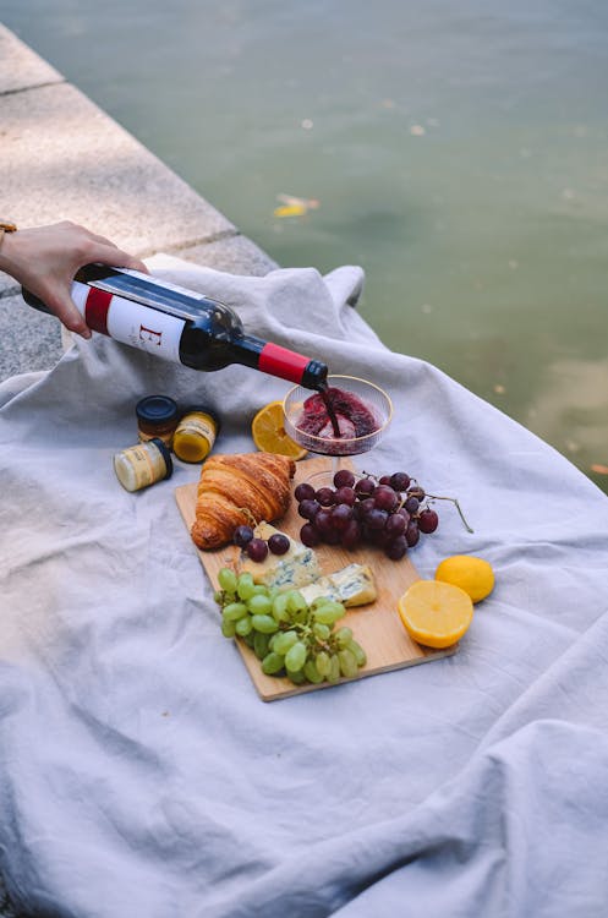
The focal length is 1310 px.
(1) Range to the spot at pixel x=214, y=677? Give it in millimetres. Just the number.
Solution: 1090
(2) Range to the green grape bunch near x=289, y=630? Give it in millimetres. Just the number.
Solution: 1068
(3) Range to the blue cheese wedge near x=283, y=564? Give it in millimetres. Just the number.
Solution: 1143
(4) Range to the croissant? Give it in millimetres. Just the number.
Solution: 1187
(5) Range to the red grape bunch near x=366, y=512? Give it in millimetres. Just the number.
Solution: 1182
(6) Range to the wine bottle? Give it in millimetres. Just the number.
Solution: 1210
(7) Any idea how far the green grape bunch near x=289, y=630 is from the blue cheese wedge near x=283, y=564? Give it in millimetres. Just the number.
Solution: 89
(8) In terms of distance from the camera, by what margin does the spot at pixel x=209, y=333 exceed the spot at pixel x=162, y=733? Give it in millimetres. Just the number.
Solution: 175
